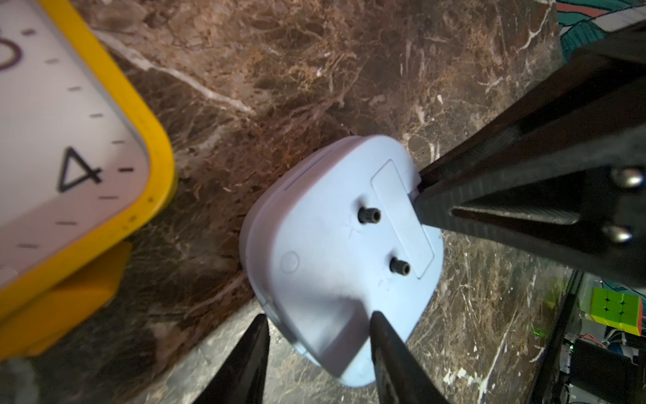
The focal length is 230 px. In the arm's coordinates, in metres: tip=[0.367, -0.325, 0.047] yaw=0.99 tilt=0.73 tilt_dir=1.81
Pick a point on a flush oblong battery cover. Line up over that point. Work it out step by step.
Flush oblong battery cover: at (402, 216)
Spot straight below the gripper: (317, 324)
Offset right in the picture ≈ 0.041 m
Offset up in the picture ≈ 0.041 m
Picture right, in the arm's axes = (cos(yaw), sin(yaw)) = (cos(0.99), sin(0.99)) = (0.549, 0.836)
Picture up, in the arm's axes = (-sin(yaw), cos(yaw)) = (-0.836, 0.549)
Move = offset right × picture right + offset up × picture up = 0.041 × (0.549, 0.836) + 0.041 × (-0.836, 0.549) = (-0.012, 0.057) m
Target = tip + move = (0.367, -0.325) + (-0.012, 0.057) = (0.355, -0.268) m
Length of the move = √((-0.012)² + 0.057²) = 0.058 m
Lined up before the move (within 0.02 m)? 0.058 ≥ 0.02, so no
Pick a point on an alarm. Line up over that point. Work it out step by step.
Alarm: at (335, 251)
Spot straight below the gripper: (317, 324)
Offset right in the picture ≈ 0.002 m
Offset up in the picture ≈ 0.030 m
Picture right, in the arm's axes = (cos(yaw), sin(yaw)) = (cos(0.99), sin(0.99)) = (0.549, 0.836)
Picture up, in the arm's axes = (-sin(yaw), cos(yaw)) = (-0.836, 0.549)
Move = offset right × picture right + offset up × picture up = 0.002 × (0.549, 0.836) + 0.030 × (-0.836, 0.549) = (-0.024, 0.018) m
Target = tip + move = (0.367, -0.325) + (-0.024, 0.018) = (0.343, -0.307) m
Length of the move = √((-0.024)² + 0.018²) = 0.030 m
Lined up before the move (within 0.02 m)? 0.030 ≥ 0.02, so no
